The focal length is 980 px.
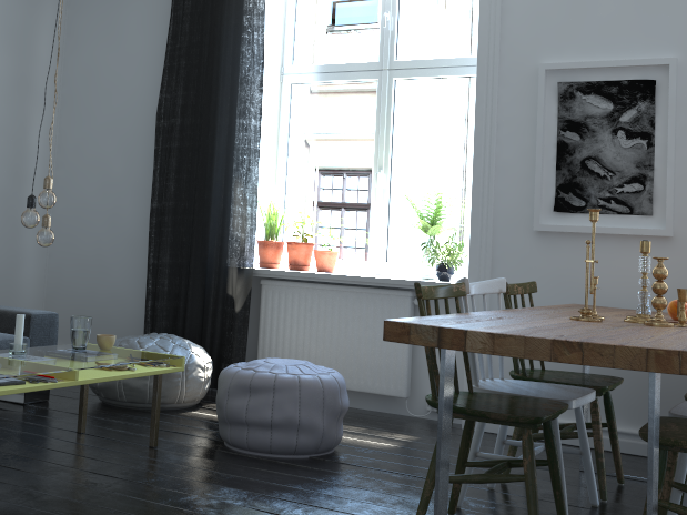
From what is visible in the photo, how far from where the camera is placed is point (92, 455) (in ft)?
13.6

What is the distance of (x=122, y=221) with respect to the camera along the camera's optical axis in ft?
21.4

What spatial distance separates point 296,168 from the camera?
21.2 ft

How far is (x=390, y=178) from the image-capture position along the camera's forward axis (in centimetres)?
616

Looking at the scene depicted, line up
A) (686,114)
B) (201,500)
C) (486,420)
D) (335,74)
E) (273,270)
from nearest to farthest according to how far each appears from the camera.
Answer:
1. (486,420)
2. (201,500)
3. (686,114)
4. (273,270)
5. (335,74)

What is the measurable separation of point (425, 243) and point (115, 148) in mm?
2324

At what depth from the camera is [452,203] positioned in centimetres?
597

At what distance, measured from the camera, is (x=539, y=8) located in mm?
5239

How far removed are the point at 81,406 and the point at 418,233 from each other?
2.41 meters

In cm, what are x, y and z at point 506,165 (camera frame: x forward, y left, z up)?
(531, -88, 50)

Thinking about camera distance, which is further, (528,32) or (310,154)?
(310,154)

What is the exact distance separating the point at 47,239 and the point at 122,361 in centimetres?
523

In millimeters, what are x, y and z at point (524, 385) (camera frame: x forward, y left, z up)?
(3858, -688, -483)

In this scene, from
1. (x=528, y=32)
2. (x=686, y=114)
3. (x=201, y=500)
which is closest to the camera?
(x=201, y=500)

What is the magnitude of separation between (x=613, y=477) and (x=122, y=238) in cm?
353

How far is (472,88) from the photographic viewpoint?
592cm

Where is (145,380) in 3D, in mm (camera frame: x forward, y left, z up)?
(5216, 1048, -646)

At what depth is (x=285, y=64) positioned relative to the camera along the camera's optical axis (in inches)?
256

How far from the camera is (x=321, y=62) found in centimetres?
640

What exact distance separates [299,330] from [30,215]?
7.83 ft

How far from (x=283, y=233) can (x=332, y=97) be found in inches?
37.9

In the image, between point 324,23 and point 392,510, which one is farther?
point 324,23

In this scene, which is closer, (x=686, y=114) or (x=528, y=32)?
(x=686, y=114)
